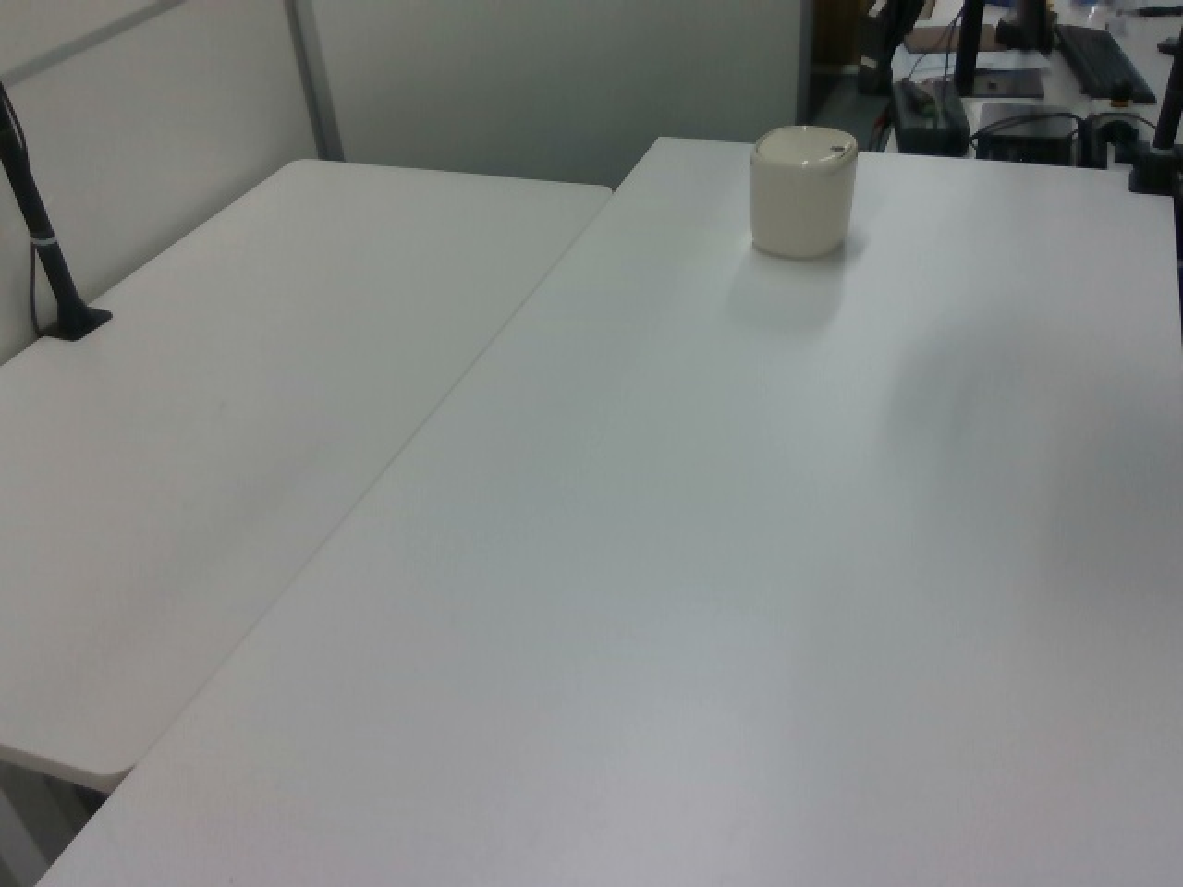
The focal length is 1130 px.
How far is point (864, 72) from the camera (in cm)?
118.1
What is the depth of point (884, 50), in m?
1.155
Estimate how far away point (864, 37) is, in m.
1.126
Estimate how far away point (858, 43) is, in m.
1.138
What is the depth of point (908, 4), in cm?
112.0
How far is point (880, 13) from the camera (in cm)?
110.7
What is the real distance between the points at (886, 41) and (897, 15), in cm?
2.7
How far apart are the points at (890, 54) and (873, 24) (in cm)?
9.8
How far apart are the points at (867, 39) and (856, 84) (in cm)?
7.3
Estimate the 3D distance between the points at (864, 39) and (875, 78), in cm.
6.5
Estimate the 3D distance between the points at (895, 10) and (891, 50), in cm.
7.8
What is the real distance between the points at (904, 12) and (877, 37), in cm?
4.4
